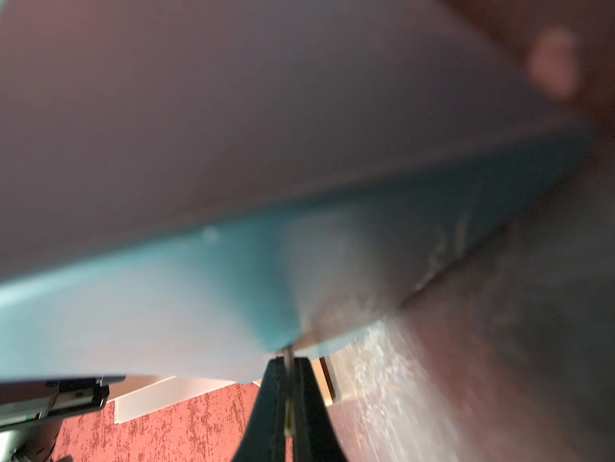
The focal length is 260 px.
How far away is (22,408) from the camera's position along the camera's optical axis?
175 mm

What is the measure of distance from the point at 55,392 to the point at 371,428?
241 mm

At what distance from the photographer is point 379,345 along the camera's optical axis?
116mm

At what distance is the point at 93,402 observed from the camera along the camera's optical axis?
21.6 cm

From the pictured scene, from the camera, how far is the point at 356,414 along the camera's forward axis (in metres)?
0.216

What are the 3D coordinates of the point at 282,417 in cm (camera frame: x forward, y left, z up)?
(6.8, 0.7, -4.5)

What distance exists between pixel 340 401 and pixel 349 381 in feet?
0.317

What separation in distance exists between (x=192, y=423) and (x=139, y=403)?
0.307 m

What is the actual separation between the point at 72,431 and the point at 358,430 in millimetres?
765

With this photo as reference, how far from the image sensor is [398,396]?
11.1 cm

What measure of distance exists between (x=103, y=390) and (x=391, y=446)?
25.0cm

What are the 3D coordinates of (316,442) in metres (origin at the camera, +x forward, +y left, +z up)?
(0.060, -0.002, -0.045)

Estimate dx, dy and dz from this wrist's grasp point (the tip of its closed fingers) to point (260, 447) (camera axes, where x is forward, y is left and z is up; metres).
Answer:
(-0.037, 0.003, 0.003)

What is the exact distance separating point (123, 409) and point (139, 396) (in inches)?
1.12

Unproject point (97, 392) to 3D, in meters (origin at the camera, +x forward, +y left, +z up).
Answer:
(0.221, 0.191, -0.137)

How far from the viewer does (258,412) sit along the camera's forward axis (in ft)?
0.224

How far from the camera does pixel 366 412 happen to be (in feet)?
0.584

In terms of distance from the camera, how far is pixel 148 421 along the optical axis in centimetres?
60.1

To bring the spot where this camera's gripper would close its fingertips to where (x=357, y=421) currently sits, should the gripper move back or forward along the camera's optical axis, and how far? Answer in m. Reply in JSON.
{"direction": "forward", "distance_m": 0.122}

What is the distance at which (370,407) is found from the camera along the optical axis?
16.2 cm

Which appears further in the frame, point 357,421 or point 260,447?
point 357,421
